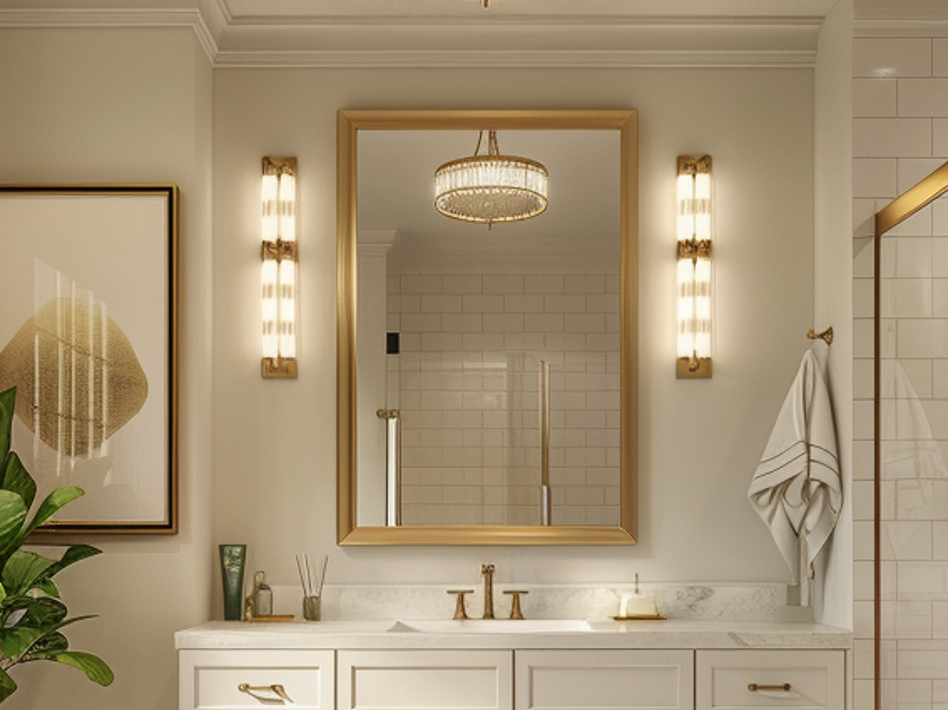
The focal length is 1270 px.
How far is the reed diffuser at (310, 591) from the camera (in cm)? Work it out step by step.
Edge pixels: (323, 557), (313, 621)
Actual size ≈ 20.7 cm
Size in pixels = √((323 − 313)² + (621 − 557)²) = 65 px
Depth = focal length × actual size ÷ size in pixels = 1270 × 20.7 ÷ 65 = 404.4 cm
